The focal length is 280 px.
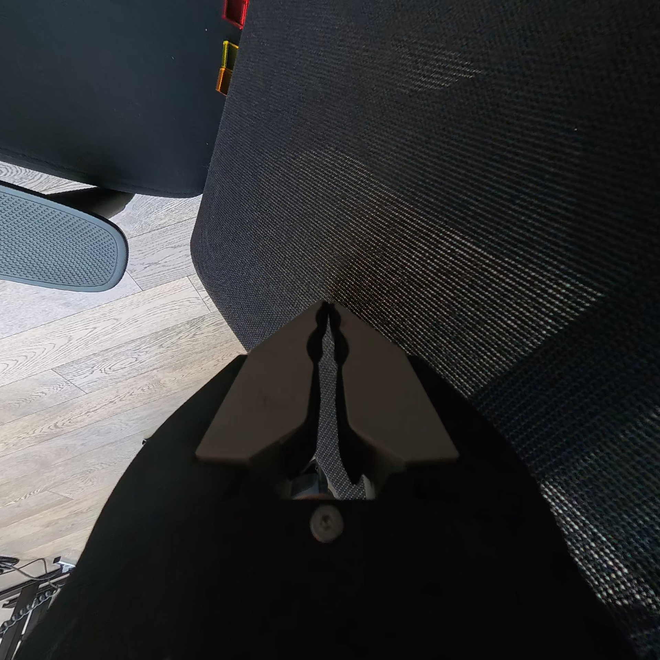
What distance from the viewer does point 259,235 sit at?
198 millimetres

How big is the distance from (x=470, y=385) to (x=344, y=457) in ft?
0.195

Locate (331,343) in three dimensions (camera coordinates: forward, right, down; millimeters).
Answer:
(147, 1, 7)

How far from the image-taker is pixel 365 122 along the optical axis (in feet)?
0.450

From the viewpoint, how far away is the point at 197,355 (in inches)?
45.80

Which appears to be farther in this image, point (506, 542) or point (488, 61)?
point (488, 61)

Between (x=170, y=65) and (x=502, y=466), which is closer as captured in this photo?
(x=502, y=466)

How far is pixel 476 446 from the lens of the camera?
0.220 ft

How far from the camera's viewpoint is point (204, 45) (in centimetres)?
33.5

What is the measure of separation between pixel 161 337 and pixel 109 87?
0.884m

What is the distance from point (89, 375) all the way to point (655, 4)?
1.449m

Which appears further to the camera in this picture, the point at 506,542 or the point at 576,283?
the point at 576,283

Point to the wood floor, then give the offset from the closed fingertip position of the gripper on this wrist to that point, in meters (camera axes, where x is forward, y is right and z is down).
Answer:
(89, 356), offset (0.869, -0.887, 0.115)

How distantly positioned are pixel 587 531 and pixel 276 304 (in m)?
0.176

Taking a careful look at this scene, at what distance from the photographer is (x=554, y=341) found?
0.089 m

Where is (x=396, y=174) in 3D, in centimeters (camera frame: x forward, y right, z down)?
(12.8, 3.1, -7.2)

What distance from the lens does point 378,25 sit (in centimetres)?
13.2

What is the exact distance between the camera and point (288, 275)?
0.592 ft
